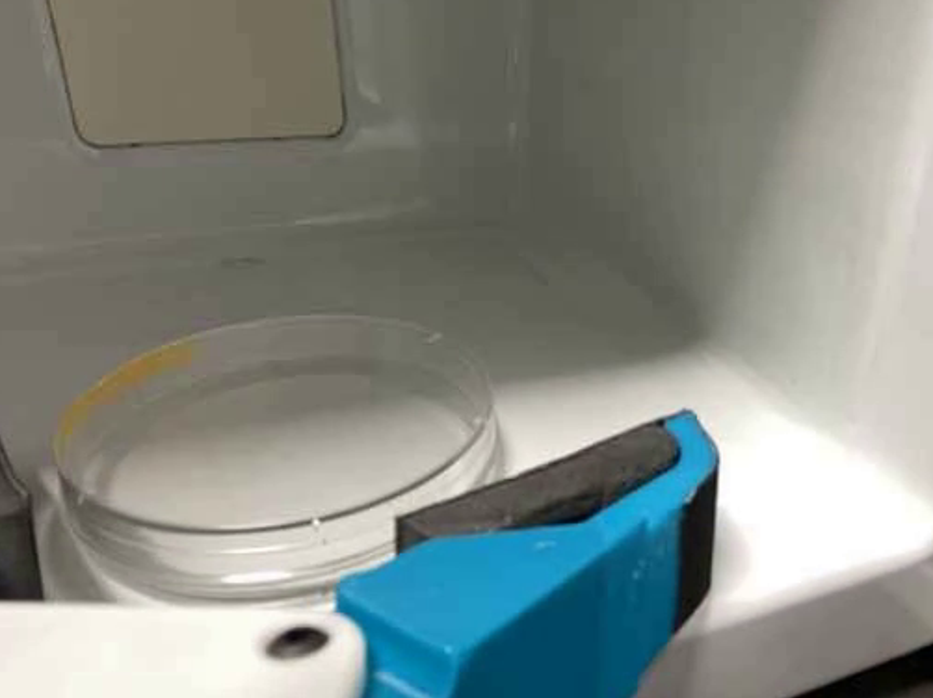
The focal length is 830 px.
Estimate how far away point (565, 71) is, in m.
0.357
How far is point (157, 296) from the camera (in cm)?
31.5
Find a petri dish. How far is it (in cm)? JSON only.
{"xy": [246, 461], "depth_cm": 20.8}
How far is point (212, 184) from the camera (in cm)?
36.7
